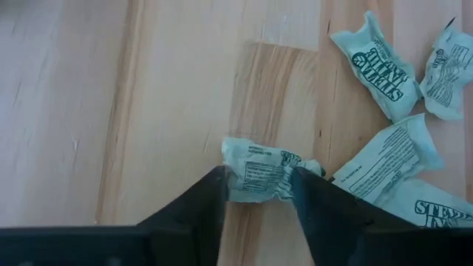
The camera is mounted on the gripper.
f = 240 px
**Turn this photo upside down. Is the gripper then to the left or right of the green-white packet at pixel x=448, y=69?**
Right

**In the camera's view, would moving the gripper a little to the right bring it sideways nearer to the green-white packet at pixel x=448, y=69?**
Yes

